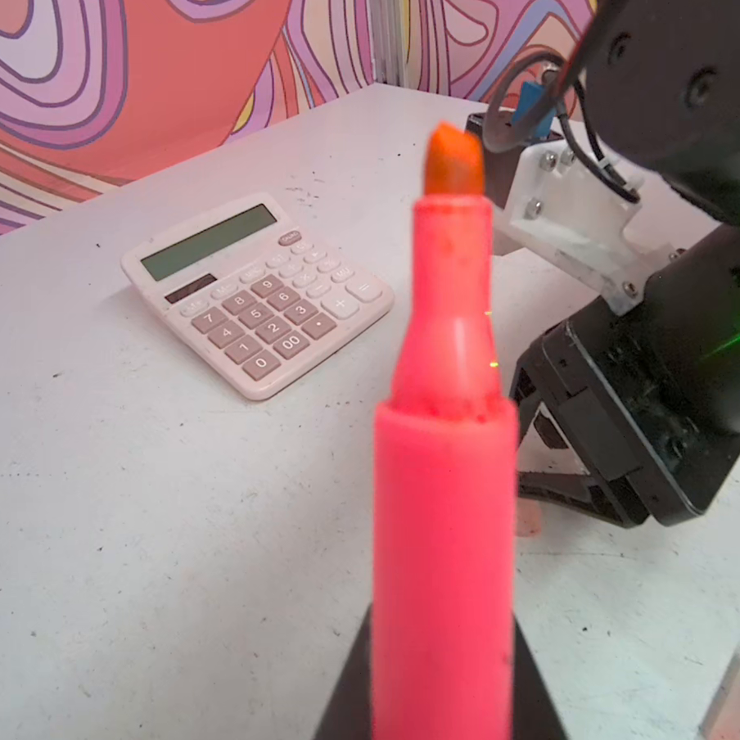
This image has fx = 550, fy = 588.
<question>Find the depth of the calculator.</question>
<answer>~0.356 m</answer>
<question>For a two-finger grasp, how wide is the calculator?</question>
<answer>~0.115 m</answer>
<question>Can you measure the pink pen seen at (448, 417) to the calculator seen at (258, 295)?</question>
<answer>~0.324 m</answer>
